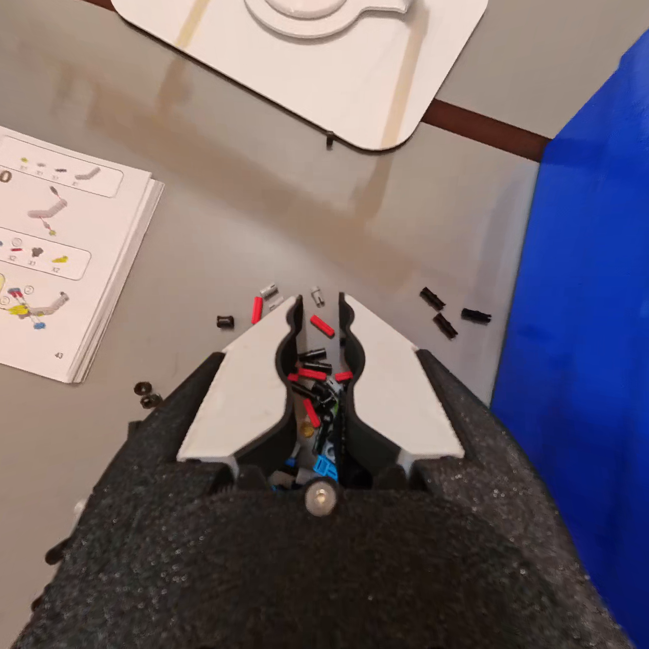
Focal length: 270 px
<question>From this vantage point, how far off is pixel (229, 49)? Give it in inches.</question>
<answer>Looks like 7.1in.</answer>
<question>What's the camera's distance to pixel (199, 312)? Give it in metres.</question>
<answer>The camera is 0.160m from pixel (199, 312).</answer>
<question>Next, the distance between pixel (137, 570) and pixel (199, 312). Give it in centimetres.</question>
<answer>They're about 13.3cm apart.</answer>
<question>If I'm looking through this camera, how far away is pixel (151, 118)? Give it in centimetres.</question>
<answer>It's 17.4cm away.</answer>
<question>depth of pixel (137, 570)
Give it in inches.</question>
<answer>Depth: 1.7in.</answer>
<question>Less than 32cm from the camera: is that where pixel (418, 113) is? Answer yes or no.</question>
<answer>Yes</answer>
